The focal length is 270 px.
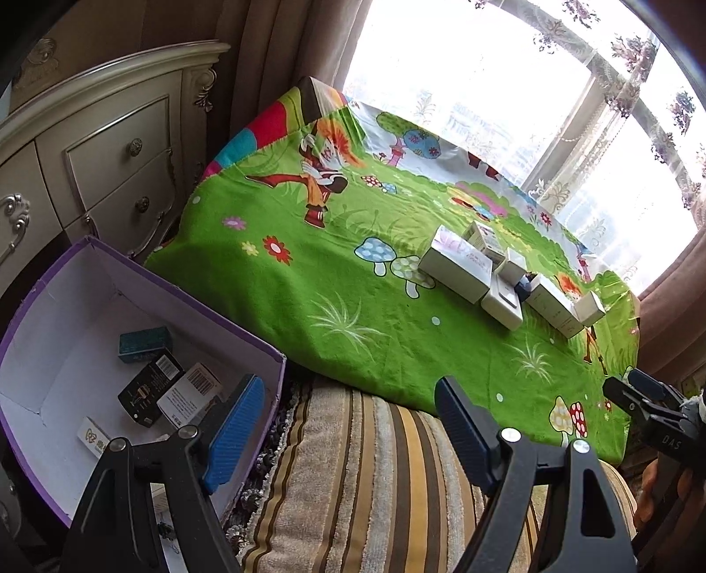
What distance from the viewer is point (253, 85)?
0.363 metres

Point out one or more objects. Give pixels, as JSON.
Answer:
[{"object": "lacy flowered sheer", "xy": [635, 65]}, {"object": "cream carved dresser", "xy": [102, 149]}]

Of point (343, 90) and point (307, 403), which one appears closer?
point (307, 403)

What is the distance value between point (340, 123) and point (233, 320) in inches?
16.29

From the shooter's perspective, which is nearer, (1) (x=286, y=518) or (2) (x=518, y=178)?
(1) (x=286, y=518)

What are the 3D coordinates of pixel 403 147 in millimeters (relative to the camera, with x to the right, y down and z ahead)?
(128, -367, 552)

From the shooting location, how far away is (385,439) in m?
0.165

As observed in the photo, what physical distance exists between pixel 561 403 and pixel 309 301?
0.355 m

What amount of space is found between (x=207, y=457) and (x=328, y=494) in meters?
0.094

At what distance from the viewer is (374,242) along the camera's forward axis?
0.325 meters

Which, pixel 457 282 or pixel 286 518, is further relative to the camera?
pixel 457 282

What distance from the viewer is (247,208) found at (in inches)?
10.07

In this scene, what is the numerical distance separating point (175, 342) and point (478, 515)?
1.124ft

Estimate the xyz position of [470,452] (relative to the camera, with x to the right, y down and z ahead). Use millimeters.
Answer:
(39, 47, 71)

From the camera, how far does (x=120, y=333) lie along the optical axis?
0.260m

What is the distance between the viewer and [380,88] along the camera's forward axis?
518 millimetres

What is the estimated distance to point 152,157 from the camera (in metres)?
0.316

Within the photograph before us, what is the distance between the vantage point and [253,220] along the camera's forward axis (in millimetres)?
252
